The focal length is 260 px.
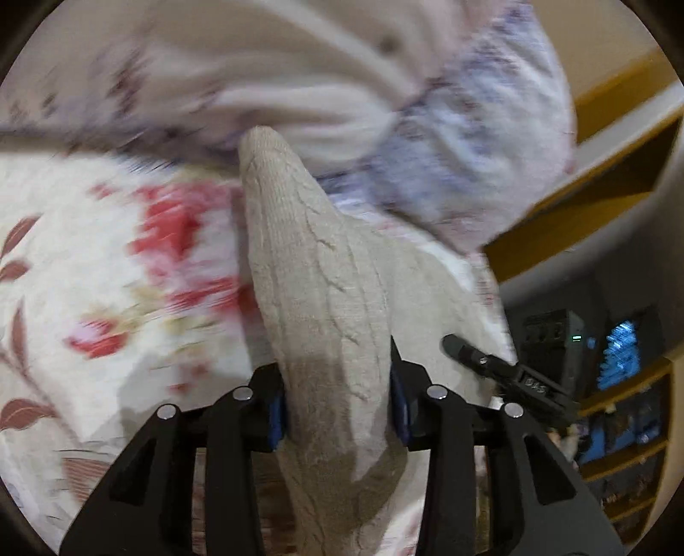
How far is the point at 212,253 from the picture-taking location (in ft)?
0.481

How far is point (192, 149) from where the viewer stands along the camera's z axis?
16.0 centimetres

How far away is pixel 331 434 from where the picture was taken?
0.076 m

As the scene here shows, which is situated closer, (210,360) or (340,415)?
(340,415)

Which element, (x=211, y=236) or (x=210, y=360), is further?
(x=211, y=236)

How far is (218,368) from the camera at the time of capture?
0.123 m

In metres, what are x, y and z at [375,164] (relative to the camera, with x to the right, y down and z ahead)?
(0.040, -0.135, 0.286)

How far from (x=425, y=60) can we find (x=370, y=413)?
0.876ft

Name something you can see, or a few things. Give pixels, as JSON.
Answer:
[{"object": "beige cable-knit garment", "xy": [325, 291]}, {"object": "white bedspread", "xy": [86, 257]}]

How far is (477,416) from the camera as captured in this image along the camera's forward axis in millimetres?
69

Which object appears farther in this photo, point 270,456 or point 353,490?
point 270,456

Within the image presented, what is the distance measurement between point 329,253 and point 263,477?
0.400 ft

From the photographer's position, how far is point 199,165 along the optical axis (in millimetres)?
163

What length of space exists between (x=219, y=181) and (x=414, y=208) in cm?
26.8

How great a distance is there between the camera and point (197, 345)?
4.76 inches

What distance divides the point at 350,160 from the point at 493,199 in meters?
0.269

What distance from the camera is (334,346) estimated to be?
3.38 inches

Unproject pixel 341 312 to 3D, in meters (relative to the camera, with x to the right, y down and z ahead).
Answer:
(0.000, 0.012, 0.092)
